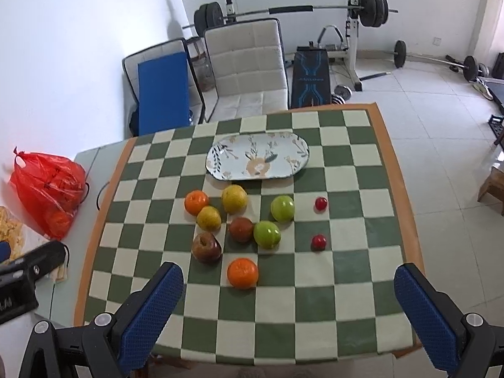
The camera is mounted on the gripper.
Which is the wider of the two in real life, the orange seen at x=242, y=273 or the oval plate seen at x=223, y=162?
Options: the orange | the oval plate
the oval plate

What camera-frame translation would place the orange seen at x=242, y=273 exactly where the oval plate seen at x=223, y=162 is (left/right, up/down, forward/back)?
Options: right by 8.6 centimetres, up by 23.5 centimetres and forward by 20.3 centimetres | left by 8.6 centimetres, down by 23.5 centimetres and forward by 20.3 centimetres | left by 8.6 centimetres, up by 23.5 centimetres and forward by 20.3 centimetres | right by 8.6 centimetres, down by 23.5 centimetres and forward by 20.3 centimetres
left by 8.6 centimetres, up by 23.5 centimetres and forward by 20.3 centimetres

